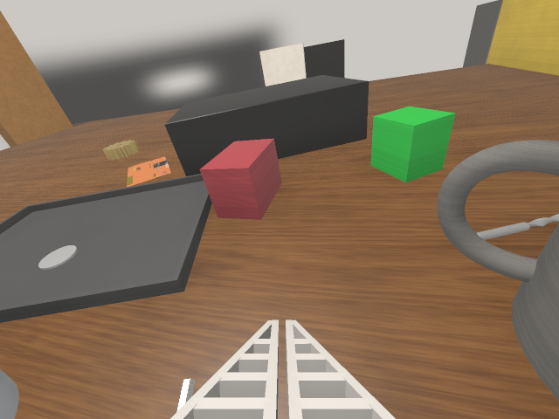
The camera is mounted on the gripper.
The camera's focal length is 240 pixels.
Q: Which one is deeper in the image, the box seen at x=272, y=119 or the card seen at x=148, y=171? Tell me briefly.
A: Farther: the card
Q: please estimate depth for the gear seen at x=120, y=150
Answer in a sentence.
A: That's 404 mm.
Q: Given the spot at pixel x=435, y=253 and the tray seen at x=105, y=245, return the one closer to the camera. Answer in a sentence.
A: Pretty sure it's the spot at pixel x=435, y=253.
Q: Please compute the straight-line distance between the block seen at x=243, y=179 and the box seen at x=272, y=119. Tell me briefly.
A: Around 122 mm, point to point.
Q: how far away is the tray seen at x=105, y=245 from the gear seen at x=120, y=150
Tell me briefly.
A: Estimated: 285 mm.
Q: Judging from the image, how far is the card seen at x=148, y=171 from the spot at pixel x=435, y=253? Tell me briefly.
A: approx 339 mm
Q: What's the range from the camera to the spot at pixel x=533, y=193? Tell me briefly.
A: 161 mm, roughly.
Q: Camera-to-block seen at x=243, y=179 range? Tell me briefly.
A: About 170 mm.
